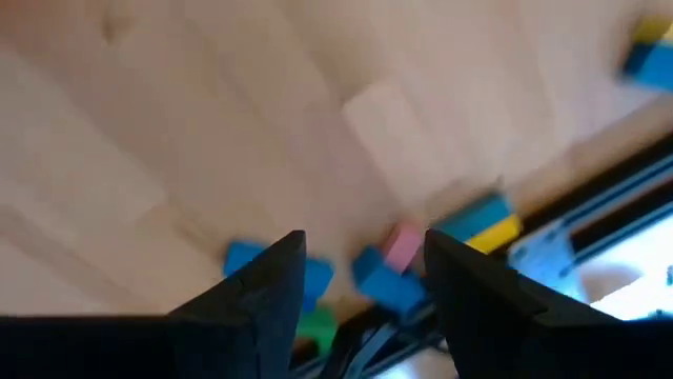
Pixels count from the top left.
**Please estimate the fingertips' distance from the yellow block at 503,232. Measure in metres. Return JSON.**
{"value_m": 0.244}

